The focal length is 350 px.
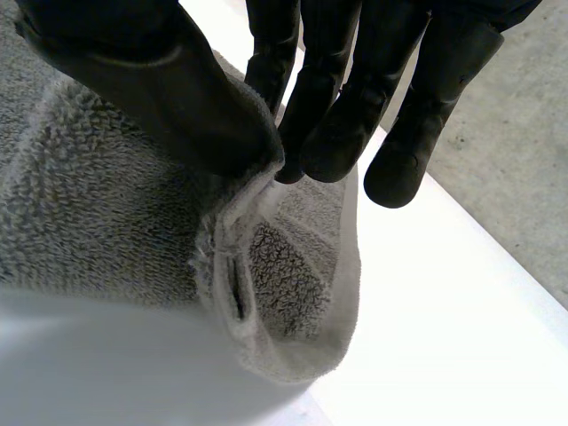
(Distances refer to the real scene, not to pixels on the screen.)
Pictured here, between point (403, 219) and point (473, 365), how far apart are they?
174 mm

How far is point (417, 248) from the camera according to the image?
1.225 feet

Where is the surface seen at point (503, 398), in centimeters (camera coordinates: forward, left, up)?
(27.2, -17.5, -14.8)

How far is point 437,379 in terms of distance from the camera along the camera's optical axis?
0.237 metres

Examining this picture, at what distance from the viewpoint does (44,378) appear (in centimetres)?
11.9

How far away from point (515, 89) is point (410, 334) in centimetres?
47.9

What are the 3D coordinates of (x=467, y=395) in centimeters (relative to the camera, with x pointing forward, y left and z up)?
(24.5, -13.2, -13.1)

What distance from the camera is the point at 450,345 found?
0.275 meters

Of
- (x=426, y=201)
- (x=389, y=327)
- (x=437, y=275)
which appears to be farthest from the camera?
(x=426, y=201)

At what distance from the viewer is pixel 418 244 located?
383mm

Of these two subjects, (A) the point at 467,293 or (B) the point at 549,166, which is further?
(B) the point at 549,166

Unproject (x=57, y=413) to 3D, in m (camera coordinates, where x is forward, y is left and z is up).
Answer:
(0.115, 0.074, -0.067)

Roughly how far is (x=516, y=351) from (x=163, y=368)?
1.175ft

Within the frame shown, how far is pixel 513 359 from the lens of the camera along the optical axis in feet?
1.072

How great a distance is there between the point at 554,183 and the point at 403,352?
0.469 m

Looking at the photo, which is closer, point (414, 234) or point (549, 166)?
point (414, 234)

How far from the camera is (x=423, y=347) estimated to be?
0.830 feet

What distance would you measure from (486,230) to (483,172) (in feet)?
0.324

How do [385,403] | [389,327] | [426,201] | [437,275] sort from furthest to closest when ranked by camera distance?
[426,201] > [437,275] > [389,327] > [385,403]

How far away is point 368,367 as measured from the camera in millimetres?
206

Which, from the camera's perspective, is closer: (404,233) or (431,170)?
(404,233)

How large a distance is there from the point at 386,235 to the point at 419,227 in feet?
0.301

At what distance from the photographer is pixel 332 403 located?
0.568 feet
